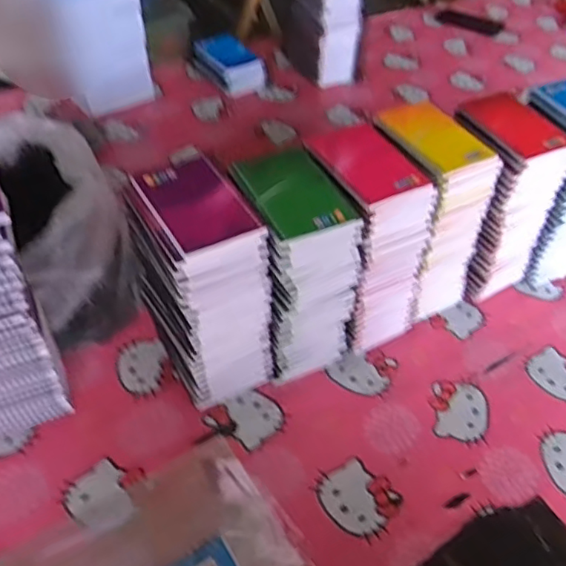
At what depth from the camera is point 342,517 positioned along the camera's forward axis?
601 millimetres

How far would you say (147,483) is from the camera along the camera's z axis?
63.0 cm

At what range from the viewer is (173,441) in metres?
0.659

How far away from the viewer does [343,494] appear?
0.618 m

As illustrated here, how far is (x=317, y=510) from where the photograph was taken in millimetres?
606

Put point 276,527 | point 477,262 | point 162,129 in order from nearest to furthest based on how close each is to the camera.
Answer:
point 276,527
point 477,262
point 162,129

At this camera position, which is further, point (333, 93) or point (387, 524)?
point (333, 93)

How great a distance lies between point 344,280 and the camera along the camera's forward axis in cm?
62.9

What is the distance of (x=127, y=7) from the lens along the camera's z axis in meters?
1.083

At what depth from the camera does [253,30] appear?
2.639m

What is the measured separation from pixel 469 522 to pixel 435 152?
0.400 meters

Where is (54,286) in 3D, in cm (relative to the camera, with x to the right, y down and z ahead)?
(-26.2, 0.5, 70.2)

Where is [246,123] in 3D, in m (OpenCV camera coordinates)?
(-0.067, -0.305, 1.142)

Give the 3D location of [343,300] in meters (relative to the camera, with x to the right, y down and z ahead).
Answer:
(0.070, 0.021, 0.657)

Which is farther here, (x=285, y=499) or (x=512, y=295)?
(x=512, y=295)

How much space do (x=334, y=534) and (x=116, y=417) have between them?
0.928ft

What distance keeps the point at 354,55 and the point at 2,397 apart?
0.940 meters

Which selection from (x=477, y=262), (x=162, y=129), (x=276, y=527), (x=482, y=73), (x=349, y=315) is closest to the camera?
(x=276, y=527)

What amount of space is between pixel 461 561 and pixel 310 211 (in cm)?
38.4

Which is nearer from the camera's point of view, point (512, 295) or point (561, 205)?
point (561, 205)

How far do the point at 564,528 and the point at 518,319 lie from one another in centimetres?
29.7

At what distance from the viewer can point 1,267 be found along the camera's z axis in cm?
52.0

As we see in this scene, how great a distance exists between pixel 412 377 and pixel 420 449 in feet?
0.326
